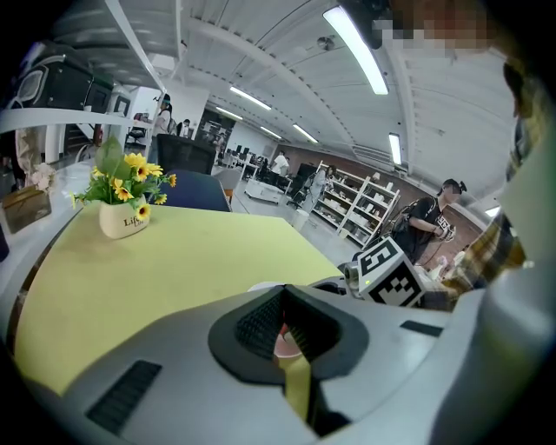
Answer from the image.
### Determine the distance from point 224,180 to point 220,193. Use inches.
Approximately 33.8 inches.

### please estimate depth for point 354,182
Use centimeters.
The camera is 390.4 centimeters from point 354,182.

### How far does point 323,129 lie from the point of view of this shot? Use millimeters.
Maybe 3576 millimeters.

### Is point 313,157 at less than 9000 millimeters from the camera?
Yep

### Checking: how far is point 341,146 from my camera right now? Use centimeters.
About 394.6 centimeters from the camera.

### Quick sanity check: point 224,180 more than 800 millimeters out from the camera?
Yep

